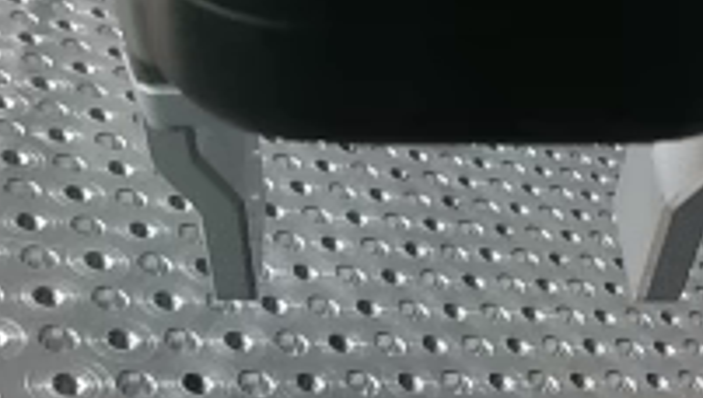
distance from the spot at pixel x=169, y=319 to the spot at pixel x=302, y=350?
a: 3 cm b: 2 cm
a
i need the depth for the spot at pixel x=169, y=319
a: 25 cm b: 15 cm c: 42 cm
a
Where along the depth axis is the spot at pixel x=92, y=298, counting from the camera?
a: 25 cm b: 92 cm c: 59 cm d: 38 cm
a
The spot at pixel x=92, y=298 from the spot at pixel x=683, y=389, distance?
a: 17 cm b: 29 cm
a
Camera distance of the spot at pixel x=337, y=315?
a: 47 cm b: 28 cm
b
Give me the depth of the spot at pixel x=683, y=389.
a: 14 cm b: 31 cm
b
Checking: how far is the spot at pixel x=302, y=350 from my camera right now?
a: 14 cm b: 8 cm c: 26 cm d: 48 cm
c
